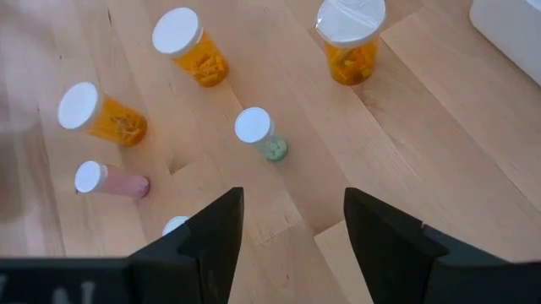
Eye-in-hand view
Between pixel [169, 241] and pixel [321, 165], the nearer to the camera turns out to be pixel [169, 241].
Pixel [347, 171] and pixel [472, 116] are 102 mm apart.
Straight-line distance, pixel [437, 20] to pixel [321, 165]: 161 mm.
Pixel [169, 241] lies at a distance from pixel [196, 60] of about 213 mm.
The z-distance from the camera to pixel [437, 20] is 233 mm.
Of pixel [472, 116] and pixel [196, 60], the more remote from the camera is pixel [196, 60].
